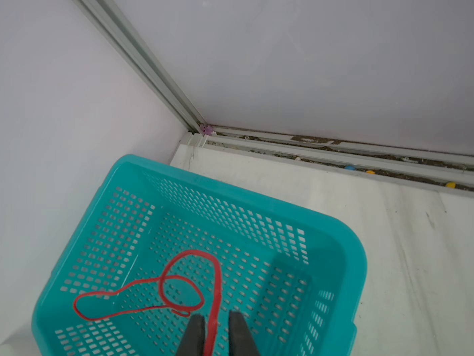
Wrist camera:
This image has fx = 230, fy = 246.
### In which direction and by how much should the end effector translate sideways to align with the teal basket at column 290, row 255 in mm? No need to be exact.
90 mm right

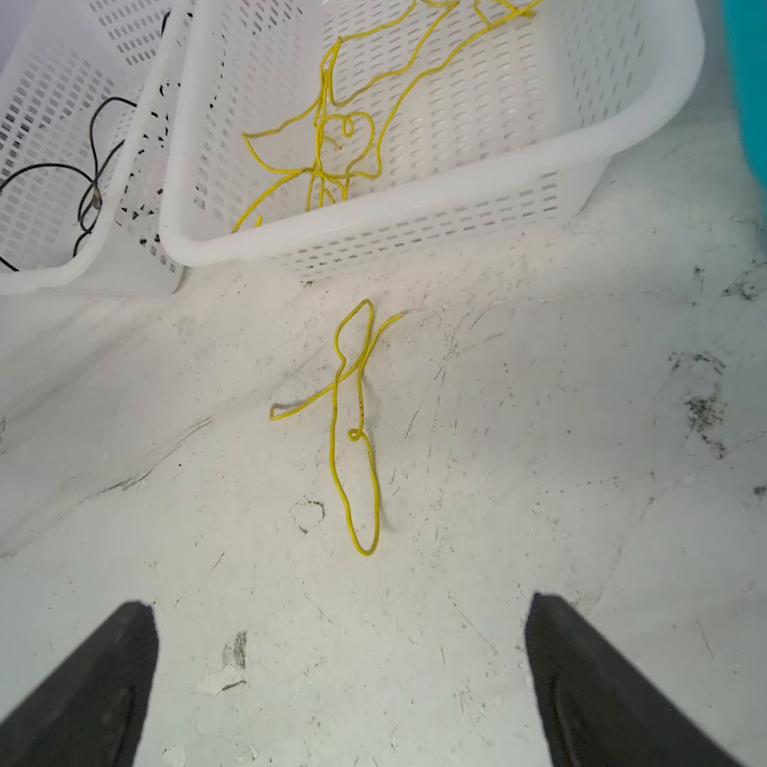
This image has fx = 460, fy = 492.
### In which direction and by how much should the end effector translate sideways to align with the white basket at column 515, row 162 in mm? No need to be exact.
73 mm right

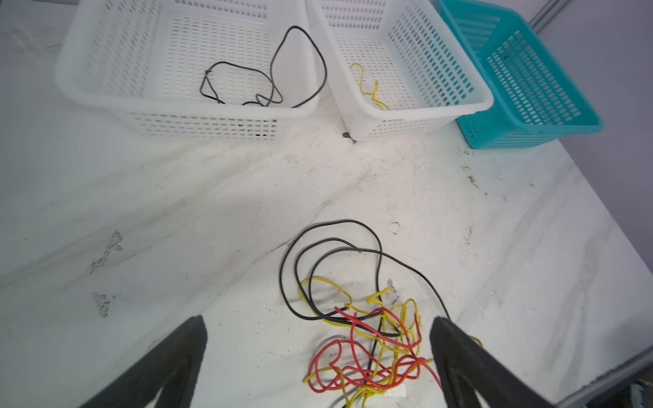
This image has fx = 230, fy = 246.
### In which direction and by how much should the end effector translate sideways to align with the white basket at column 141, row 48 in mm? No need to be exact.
260 mm left

